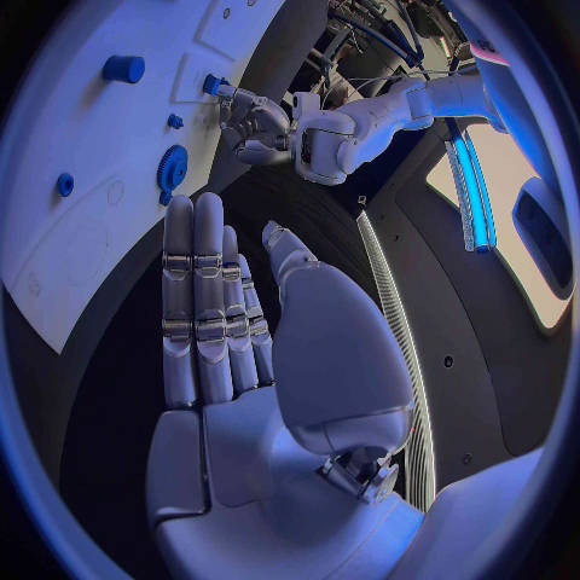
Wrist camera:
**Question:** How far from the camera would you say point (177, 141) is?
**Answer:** 15.1 centimetres

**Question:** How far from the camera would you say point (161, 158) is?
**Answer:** 14.0 centimetres

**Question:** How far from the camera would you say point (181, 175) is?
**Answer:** 17.9 centimetres

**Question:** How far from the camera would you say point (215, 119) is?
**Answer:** 19.8 centimetres

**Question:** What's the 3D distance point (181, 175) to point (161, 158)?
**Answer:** 3.9 centimetres

